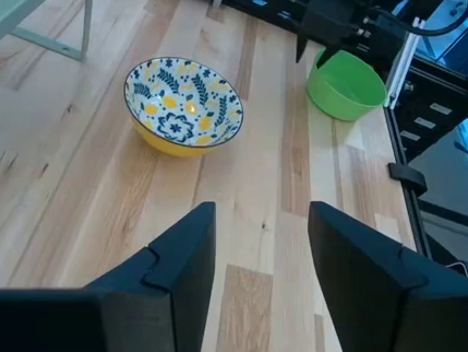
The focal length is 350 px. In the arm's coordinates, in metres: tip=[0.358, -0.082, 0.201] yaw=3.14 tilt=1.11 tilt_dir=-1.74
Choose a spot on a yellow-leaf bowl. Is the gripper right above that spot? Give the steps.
Yellow-leaf bowl: pixel (182, 101)
Spot straight below the gripper: below the picture
Error right in the picture ~ -0.014 m
Error up in the picture ~ 0.258 m
Picture right, in the arm's axes = (cos(yaw), sin(yaw)) = (cos(3.14), sin(3.14)) = (-1.000, 0.002)
Picture up, in the arm's axes = (-sin(yaw), cos(yaw)) = (-0.002, -1.000)
Move = error right * picture right + error up * picture up = -0.014 * (-1.000, 0.002) + 0.258 * (-0.002, -1.000) = (0.013, -0.258) m
Goal = tip + move = (0.358, -0.082) + (0.013, -0.258) = (0.371, -0.340) m
Distance to move = sqrt(0.013**2 + (-0.258)**2) = 0.258 m
Lined up (within 0.02 m)? 0.258 >= 0.02, so no
